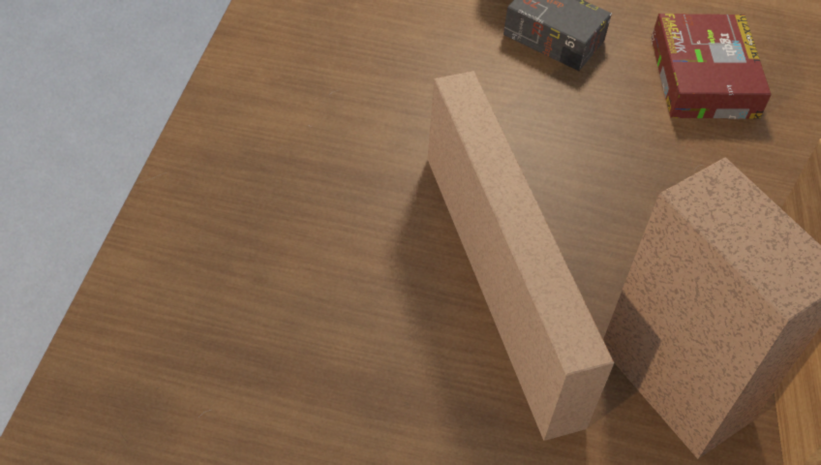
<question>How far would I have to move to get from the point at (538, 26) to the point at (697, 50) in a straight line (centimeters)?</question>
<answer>12</answer>
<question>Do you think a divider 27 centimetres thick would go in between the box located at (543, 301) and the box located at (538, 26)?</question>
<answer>No</answer>
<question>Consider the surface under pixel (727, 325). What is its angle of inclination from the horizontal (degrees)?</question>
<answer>90</answer>
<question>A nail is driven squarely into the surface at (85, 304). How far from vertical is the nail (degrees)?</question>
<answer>0</answer>
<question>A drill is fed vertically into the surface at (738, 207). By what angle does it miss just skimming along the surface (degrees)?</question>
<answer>90</answer>
